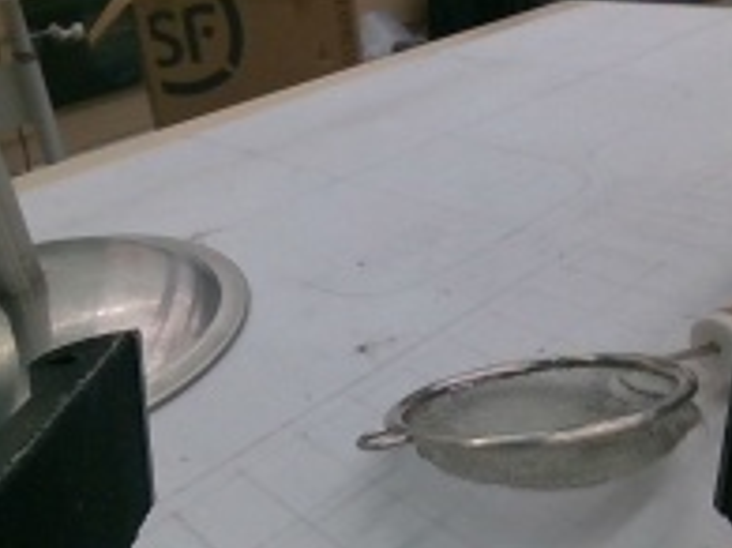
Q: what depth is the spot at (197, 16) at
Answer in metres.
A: Roughly 1.890m from the viewpoint.
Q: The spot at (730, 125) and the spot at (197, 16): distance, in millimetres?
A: Roughly 1670mm.
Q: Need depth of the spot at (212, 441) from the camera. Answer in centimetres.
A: I'd estimate 21.3cm.
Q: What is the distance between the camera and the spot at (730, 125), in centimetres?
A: Somewhere near 40.1cm.
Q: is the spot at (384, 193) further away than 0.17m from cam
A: yep
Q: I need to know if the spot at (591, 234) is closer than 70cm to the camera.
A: yep
